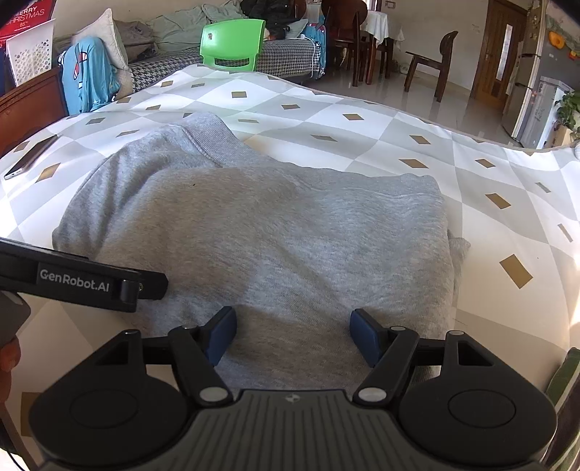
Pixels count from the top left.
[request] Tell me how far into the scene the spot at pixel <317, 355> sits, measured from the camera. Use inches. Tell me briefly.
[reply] About 5.1 in from the camera.
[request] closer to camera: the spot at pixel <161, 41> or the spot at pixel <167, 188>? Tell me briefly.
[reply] The closer one is the spot at pixel <167, 188>.
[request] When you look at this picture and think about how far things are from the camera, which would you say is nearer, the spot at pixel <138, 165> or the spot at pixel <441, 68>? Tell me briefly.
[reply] The spot at pixel <138, 165>, it seems.
